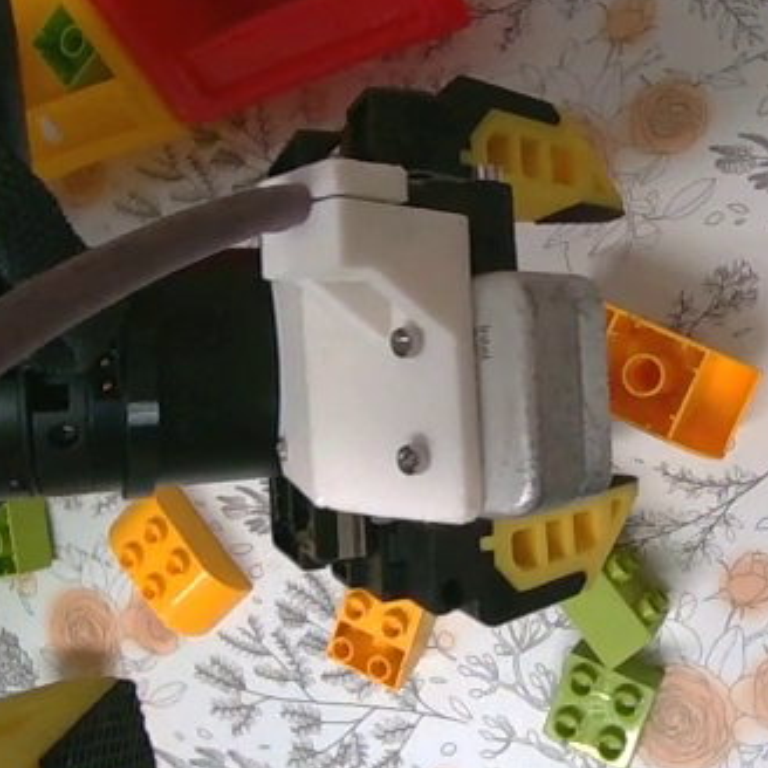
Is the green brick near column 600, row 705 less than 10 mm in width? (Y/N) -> N.
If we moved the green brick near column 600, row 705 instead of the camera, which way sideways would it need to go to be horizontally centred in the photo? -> Left.
